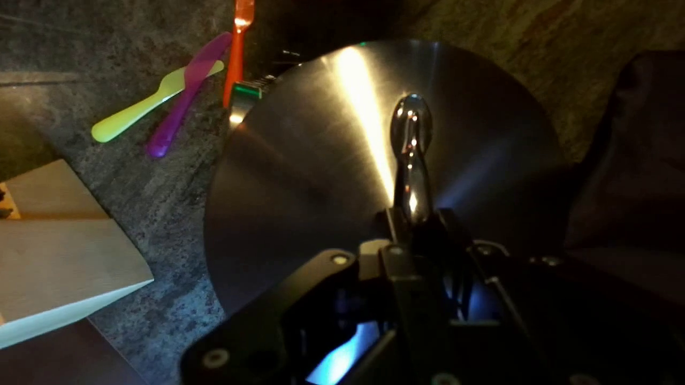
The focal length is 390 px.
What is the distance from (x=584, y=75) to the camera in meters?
0.54

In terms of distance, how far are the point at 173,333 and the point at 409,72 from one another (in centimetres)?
52.2

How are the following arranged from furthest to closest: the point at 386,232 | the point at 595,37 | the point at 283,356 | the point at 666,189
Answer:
1. the point at 666,189
2. the point at 595,37
3. the point at 386,232
4. the point at 283,356

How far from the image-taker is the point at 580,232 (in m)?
0.58

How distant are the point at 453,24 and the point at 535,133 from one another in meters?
0.34

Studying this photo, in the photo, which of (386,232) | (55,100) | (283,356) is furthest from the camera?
(55,100)

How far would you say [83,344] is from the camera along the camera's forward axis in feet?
1.63

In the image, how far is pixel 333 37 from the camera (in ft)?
1.55

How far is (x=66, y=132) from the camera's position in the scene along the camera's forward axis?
1.486 ft

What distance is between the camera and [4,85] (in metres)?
0.43

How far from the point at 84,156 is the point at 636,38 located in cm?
72.6

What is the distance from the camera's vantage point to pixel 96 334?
52.3 centimetres

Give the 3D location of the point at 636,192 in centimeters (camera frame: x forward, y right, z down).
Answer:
(56.6, 41.9, -0.2)

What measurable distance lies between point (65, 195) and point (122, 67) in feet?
0.51

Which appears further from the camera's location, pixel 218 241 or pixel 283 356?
pixel 218 241

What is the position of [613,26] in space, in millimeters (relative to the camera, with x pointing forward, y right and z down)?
(524, 357, -224)

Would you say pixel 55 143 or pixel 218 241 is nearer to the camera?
pixel 218 241

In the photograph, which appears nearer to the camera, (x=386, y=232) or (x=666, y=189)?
(x=386, y=232)

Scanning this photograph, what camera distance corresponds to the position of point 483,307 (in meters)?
0.11

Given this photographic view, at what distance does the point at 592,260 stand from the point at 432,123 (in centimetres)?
49.7

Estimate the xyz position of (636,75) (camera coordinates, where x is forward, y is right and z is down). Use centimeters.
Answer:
(53.5, 39.6, -16.2)

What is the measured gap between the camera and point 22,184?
0.38 m

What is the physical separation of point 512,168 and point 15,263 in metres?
0.38
